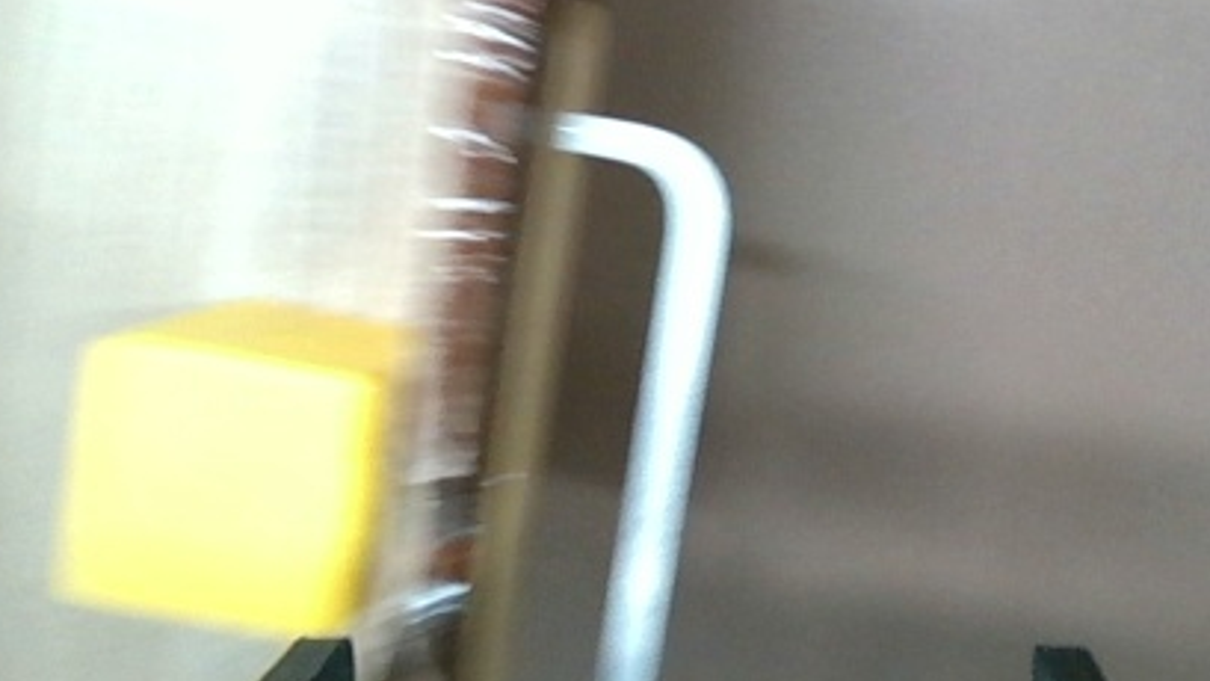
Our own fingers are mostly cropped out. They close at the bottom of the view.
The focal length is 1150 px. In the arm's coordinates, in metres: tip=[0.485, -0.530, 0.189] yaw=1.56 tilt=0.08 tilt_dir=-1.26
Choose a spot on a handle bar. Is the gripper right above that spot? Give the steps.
Handle bar: at (658, 490)
Spot straight below the gripper: (783, 363)
Error right in the picture ≈ -0.019 m
Error up in the picture ≈ 0.002 m
Picture right, in the arm's axes = (cos(yaw), sin(yaw)) = (cos(1.56), sin(1.56)) = (0.011, 1.000)
Picture up, in the arm's axes = (-sin(yaw), cos(yaw)) = (-1.000, 0.011)
Move = error right × picture right + error up × picture up = -0.019 × (0.011, 1.000) + 0.002 × (-1.000, 0.011) = (-0.002, -0.019) m
New position = tip + move = (0.485, -0.530) + (-0.002, -0.019) = (0.483, -0.549) m
Distance to move = √((-0.002)² + (-0.019)²) = 0.019 m
Lined up (within 0.02 m)? 0.019 < 0.02, so yes
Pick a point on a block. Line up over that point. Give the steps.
Block: at (223, 460)
Spot straight below the gripper: (783, 363)
Error right in the picture ≈ -0.090 m
Error up in the picture ≈ 0.019 m (measured parallel to the ground, though from here the point appears below the landing spot)
Picture right, in the arm's axes = (cos(yaw), sin(yaw)) = (cos(1.56), sin(1.56)) = (0.011, 1.000)
Picture up, in the arm's axes = (-sin(yaw), cos(yaw)) = (-1.000, 0.011)
Move = error right × picture right + error up × picture up = -0.090 × (0.011, 1.000) + 0.019 × (-1.000, 0.011) = (-0.020, -0.090) m
New position = tip + move = (0.485, -0.530) + (-0.020, -0.090) = (0.465, -0.620) m
Distance to move = √((-0.020)² + (-0.090)²) = 0.092 m
Lined up before moving (within 0.02 m)? 0.092 ≥ 0.02, so no
